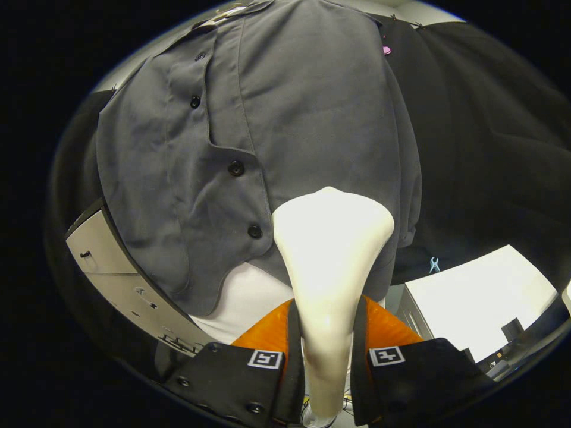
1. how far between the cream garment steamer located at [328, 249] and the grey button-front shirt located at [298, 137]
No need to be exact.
Around 128 mm
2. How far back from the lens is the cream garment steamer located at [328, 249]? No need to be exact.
Around 129 mm
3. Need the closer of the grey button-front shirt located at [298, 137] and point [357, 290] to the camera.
Point [357, 290]
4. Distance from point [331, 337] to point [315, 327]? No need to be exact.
Around 13 mm
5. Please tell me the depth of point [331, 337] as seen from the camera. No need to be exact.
Around 94 mm
